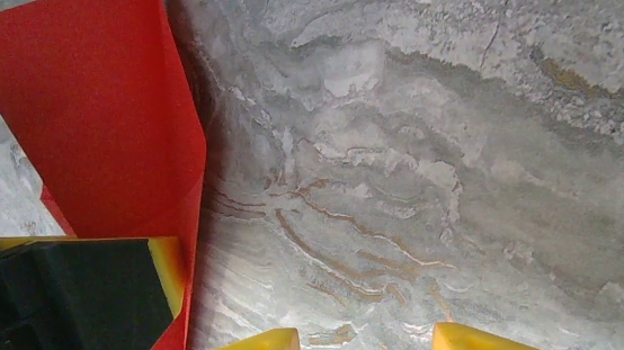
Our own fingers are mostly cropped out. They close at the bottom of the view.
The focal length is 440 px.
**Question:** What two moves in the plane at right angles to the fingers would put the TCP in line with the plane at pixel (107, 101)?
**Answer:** left: 11.2 centimetres, up: 2.2 centimetres

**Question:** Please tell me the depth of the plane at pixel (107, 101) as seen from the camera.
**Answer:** 19.0 centimetres

